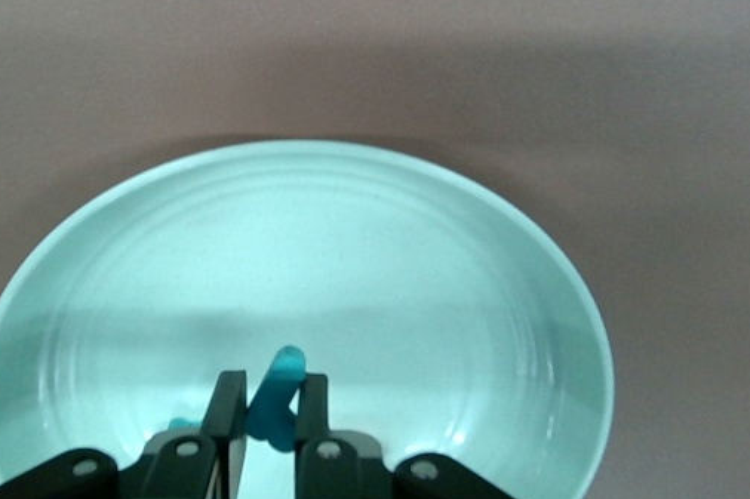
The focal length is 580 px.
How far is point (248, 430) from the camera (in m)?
0.149
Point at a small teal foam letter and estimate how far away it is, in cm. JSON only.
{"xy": [274, 397], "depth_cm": 14.9}
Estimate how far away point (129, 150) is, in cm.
17.1
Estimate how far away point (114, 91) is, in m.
0.165
